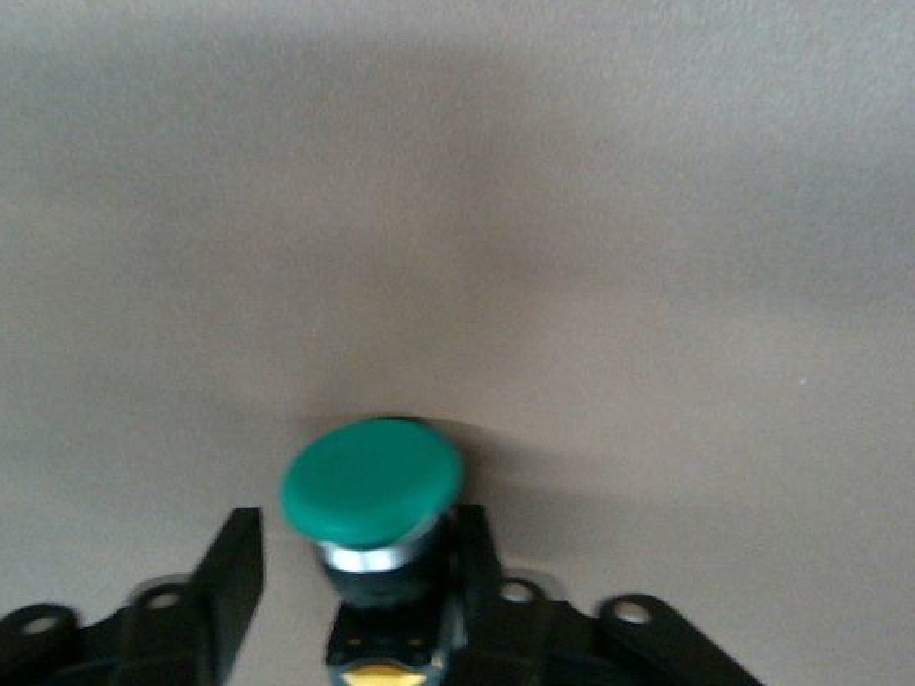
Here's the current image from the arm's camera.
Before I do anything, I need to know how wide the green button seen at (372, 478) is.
About 3.8 cm.
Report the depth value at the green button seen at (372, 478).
About 13.2 cm.
